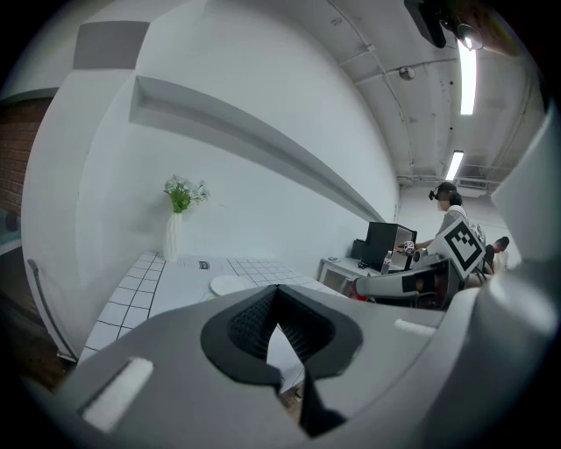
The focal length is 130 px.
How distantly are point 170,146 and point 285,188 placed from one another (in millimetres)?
681

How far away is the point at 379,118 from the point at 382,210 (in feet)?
5.161

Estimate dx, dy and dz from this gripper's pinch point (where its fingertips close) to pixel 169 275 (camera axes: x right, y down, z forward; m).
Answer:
(-0.383, 0.131, 0.250)

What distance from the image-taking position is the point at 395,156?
221.6 centimetres

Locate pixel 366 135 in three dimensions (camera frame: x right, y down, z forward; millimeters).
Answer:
(1111, -1097, 1310)

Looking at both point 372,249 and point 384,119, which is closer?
point 372,249

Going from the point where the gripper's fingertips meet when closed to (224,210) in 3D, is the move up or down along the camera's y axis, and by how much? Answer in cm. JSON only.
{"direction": "up", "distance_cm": 11.2}

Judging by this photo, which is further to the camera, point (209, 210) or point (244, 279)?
point (209, 210)

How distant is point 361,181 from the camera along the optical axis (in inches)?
48.14

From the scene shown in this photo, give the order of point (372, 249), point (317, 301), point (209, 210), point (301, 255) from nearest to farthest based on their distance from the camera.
point (317, 301), point (209, 210), point (301, 255), point (372, 249)

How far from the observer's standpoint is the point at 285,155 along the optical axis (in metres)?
0.821

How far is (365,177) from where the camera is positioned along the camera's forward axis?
1.283 meters

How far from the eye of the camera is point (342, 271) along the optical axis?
3.493ft

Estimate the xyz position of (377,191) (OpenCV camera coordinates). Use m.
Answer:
(1.400, -0.436, 1.601)

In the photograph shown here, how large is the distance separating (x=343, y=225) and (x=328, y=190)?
1.549 feet

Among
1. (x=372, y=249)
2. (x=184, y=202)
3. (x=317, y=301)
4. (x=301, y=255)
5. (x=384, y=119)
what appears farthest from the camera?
(x=384, y=119)

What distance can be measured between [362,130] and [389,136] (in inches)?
53.83

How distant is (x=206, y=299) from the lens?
31.7cm

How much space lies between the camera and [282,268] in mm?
737

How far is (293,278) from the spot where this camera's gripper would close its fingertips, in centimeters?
56.4

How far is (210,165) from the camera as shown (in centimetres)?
58.1

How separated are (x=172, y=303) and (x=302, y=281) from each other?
527mm

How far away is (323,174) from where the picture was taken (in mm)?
1020

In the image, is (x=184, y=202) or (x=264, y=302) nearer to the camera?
(x=264, y=302)

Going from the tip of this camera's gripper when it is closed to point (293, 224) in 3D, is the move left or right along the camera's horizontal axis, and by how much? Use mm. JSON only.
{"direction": "right", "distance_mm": 95}

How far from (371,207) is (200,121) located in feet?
6.321

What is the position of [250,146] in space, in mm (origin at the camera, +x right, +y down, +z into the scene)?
(-161, -427, 680)
